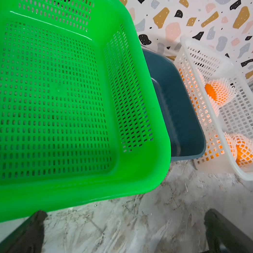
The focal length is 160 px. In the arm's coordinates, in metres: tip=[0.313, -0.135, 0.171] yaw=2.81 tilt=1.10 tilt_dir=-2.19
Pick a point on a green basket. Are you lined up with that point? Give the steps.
Green basket: at (44, 202)
Spot straight below the gripper: (64, 227)
Error right in the image ≈ -0.038 m
Error up in the image ≈ 0.015 m
Image right, in the arm's axes = (cos(yaw), sin(yaw)) = (cos(2.81), sin(2.81)) = (-0.946, 0.326)
Image up, in the arm's axes = (-sin(yaw), cos(yaw)) = (-0.326, -0.946)
Move = error right * image right + error up * image up = -0.038 * (-0.946, 0.326) + 0.015 * (-0.326, -0.946) = (0.031, -0.027) m
Goal = tip + move = (0.313, -0.135) + (0.031, -0.027) = (0.344, -0.162) m
Distance to move = sqrt(0.031^2 + (-0.027)^2) = 0.041 m
Lined up (within 0.02 m)? 0.041 >= 0.02, so no
